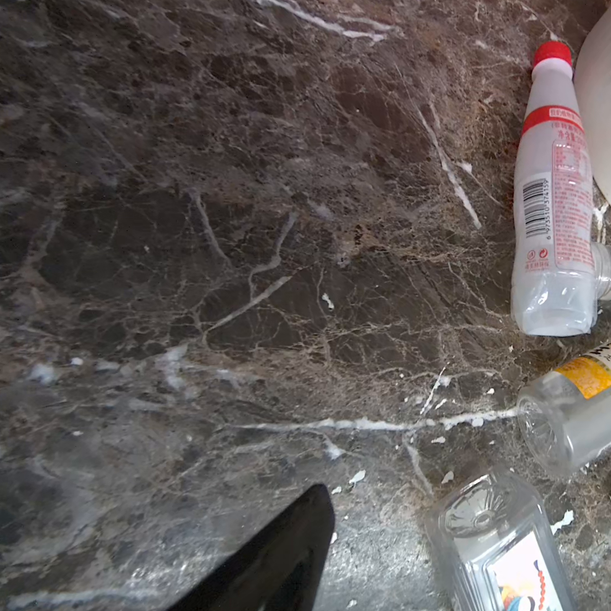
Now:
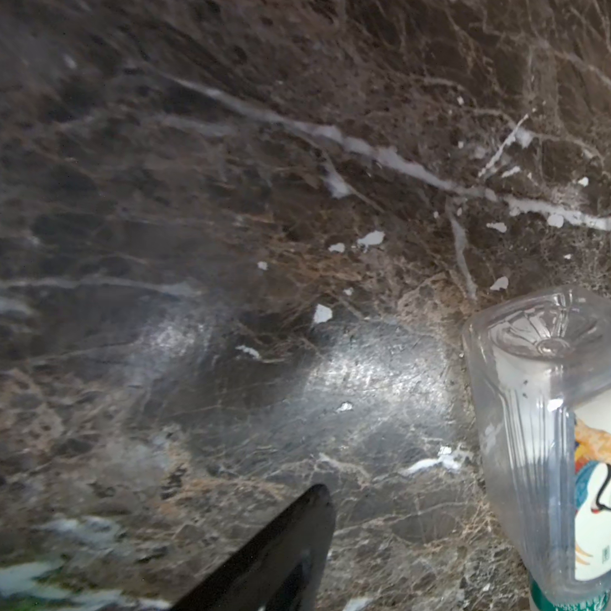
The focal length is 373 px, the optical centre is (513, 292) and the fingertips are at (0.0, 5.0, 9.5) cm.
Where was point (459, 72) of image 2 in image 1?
[399, 361]
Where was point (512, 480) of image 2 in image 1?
out of view
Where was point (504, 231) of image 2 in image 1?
[444, 442]
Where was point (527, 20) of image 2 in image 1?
[434, 318]
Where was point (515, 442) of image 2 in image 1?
[466, 600]
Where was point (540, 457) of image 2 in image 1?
[479, 605]
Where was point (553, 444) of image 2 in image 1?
[485, 593]
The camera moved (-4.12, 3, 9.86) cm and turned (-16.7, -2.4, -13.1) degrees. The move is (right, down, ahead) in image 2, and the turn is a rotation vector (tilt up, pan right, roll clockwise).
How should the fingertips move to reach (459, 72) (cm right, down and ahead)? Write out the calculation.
Same point in image 1: (399, 361)
Lens distortion: small, but non-square pixels can throw off triangulation
Estimated depth ≈ 13.4 cm
Right of the camera ≈ -1.9 cm
Down from the camera ≈ -7.4 cm
From the fingertips = (right, down, depth) - fingertips = (-1.9, -7.4, 13.4) - (0.0, 5.0, 9.5) = (-1.9, -12.4, 3.9) cm
Between the fingers? no
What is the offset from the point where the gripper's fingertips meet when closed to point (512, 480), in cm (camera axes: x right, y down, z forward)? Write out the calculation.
Same point in image 1: out of view, so can't triangulate
Estimated depth ≈ 12.6 cm
Right of the camera ≈ 0.0 cm
Down from the camera ≈ 6.0 cm
From the fingertips = (right, down, depth) - fingertips = (0.0, 6.0, 12.6) - (0.0, 5.0, 9.5) = (0.0, 1.0, 3.1) cm
Between the fingers? no
